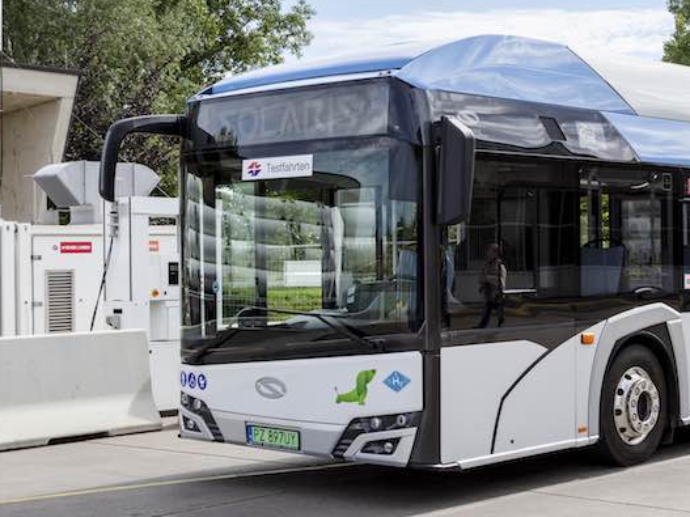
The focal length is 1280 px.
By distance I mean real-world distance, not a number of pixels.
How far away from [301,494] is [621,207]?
3.38 metres

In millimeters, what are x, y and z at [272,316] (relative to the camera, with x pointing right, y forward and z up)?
(-504, 9022, -404)

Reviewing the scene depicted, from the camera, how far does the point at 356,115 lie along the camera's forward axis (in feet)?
28.5

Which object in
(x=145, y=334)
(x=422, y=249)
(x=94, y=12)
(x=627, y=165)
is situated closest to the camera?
(x=422, y=249)

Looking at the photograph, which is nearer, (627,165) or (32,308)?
(627,165)

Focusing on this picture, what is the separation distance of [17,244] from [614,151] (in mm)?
8253

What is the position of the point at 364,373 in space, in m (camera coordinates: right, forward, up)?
(0.13, 8.57, -0.77)

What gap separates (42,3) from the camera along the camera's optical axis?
41.5 metres

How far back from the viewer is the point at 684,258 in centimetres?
1079

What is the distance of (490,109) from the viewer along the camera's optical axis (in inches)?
358

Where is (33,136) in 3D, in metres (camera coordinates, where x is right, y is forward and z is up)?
(-5.65, 23.39, 2.22)

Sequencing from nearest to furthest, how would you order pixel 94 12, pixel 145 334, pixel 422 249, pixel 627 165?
pixel 422 249 → pixel 627 165 → pixel 145 334 → pixel 94 12

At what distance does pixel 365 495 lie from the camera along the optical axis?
9.58 metres

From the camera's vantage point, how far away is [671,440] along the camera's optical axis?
10.9 metres

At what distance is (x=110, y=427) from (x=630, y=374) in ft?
18.6

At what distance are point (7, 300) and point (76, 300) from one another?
88 centimetres

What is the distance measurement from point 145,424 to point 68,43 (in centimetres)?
2947

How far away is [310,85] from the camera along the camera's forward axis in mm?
8966

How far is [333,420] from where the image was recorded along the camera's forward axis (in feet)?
28.5

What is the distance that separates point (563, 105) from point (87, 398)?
6050 mm

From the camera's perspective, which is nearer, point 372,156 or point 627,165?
point 372,156

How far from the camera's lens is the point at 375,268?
8.57 metres

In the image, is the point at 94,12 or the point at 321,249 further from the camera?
the point at 94,12
